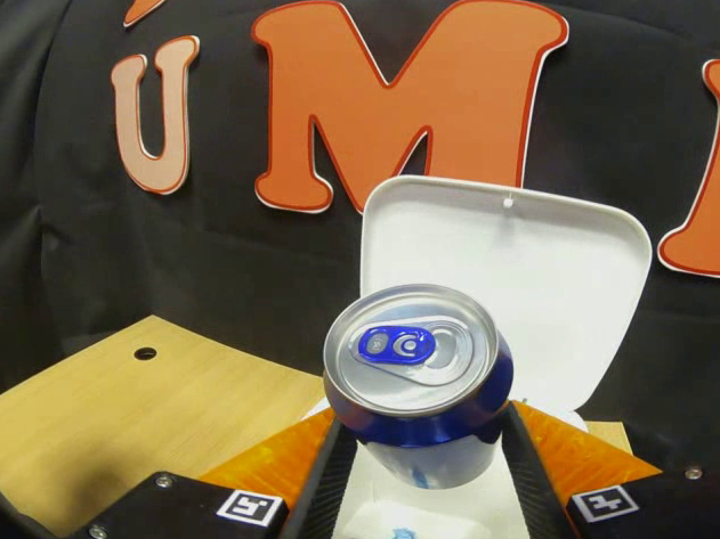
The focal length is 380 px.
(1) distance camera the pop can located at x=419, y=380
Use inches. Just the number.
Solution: 3.8
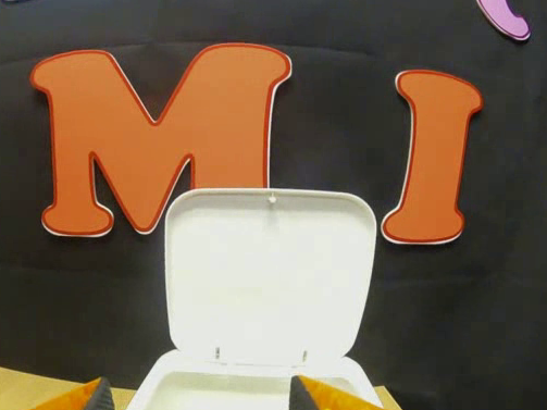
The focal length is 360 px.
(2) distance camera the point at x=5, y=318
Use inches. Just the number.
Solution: 18.5
